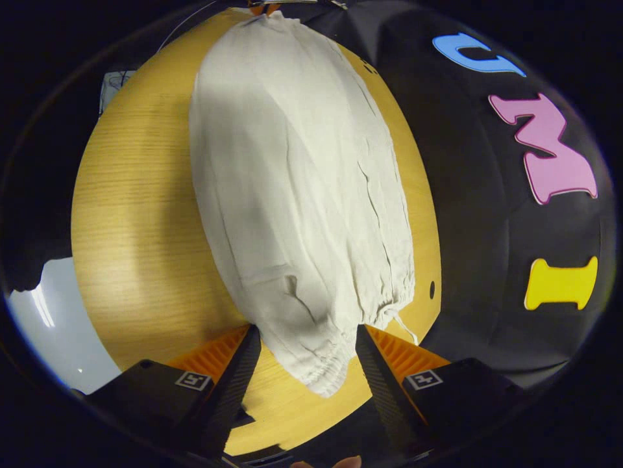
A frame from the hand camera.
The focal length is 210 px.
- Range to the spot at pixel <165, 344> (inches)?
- About 3.4 in from the camera.
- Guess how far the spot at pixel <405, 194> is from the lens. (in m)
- 0.375 m.
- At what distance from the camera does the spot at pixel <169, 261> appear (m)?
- About 0.103 m from the camera.
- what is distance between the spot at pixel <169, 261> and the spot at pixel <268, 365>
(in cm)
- Best guess: 11.4 cm.
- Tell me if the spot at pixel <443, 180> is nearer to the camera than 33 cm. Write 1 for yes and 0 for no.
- 0
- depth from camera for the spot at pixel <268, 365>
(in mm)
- Around 129 mm.
